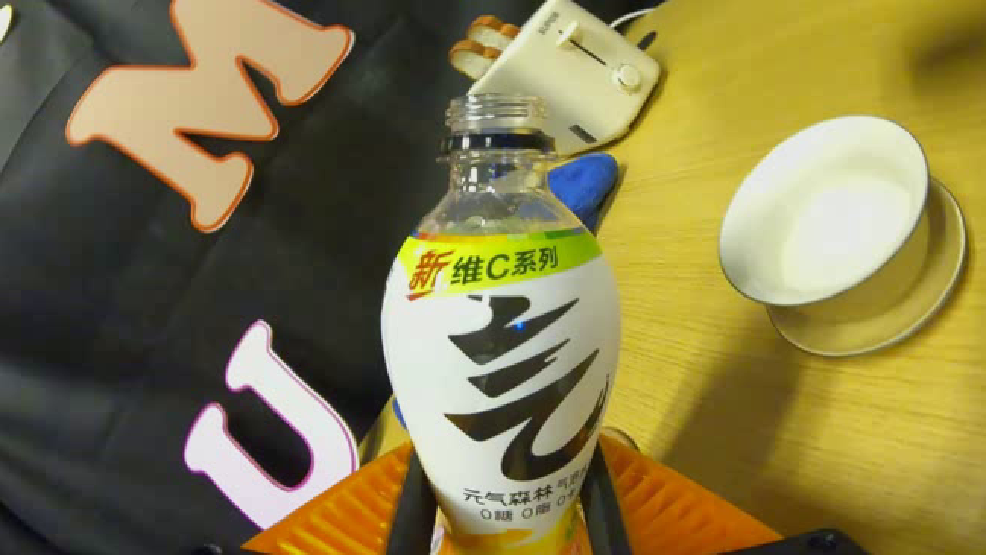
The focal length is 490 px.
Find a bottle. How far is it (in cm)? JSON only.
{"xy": [497, 315], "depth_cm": 9.3}
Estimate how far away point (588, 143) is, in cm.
51.9
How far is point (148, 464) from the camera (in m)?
0.50
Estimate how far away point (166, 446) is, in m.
0.52
